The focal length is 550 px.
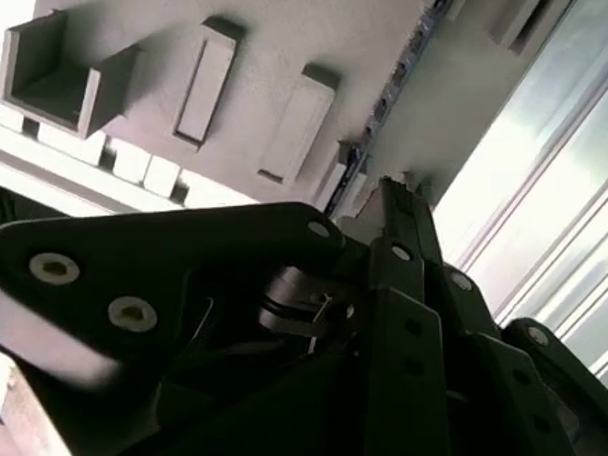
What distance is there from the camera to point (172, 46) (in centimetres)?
25.7

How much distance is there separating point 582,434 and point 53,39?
10.10 inches

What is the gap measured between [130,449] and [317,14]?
0.214 m

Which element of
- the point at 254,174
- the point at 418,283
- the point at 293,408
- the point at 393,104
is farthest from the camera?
the point at 254,174

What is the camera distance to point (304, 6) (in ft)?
0.789

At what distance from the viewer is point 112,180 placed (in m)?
0.302

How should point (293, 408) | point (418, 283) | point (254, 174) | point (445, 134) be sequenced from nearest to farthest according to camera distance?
point (293, 408) → point (418, 283) → point (445, 134) → point (254, 174)

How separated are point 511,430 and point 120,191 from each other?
0.266 metres

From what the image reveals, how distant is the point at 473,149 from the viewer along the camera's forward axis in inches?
10.38

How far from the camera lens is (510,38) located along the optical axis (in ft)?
0.704

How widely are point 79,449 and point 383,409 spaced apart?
39 mm

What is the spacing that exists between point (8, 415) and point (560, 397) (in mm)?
99

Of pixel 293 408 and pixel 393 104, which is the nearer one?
pixel 293 408

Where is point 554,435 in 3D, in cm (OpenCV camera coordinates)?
(3.9, 3.2, 8.0)

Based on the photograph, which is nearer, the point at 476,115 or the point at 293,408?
the point at 293,408

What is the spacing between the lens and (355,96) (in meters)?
0.257

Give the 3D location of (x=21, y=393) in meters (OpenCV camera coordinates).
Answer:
(-0.038, 0.022, 0.076)

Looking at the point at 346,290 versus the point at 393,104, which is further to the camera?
the point at 393,104

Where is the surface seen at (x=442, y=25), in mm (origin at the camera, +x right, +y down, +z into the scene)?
(61, -88, 237)

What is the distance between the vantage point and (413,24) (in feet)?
0.783

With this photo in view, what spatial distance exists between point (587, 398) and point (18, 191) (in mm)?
302

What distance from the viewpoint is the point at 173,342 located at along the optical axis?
3.01 inches

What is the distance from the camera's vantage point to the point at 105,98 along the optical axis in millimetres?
245
